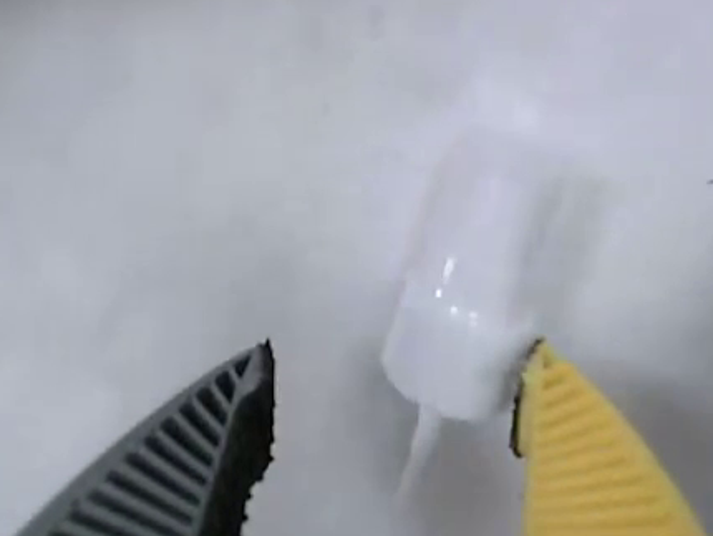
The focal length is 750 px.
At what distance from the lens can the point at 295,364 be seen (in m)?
0.16

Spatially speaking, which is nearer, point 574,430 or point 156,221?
point 574,430

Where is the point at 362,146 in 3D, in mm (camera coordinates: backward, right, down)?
(-138, 1, -22)

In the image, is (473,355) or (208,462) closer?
(208,462)

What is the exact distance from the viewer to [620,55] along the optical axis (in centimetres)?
12.6

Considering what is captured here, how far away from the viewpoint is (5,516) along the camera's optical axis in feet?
0.61

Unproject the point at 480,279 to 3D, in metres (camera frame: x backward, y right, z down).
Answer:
(-0.142, 0.023, 0.002)

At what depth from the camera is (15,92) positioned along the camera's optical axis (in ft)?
0.46

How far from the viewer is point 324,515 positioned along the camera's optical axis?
17.8 cm

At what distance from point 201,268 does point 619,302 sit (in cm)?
8.3

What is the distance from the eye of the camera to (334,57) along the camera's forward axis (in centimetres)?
13.2

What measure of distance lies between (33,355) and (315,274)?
68 mm

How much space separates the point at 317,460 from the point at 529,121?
90mm

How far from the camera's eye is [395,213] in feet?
0.47

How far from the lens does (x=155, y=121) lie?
5.54 inches

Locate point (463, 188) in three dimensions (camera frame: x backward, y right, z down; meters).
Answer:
(-0.138, 0.020, -0.015)

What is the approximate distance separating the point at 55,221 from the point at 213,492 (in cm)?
8.0

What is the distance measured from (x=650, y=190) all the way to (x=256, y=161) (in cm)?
7.2

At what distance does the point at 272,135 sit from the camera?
139 millimetres

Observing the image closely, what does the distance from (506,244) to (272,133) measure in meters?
0.05
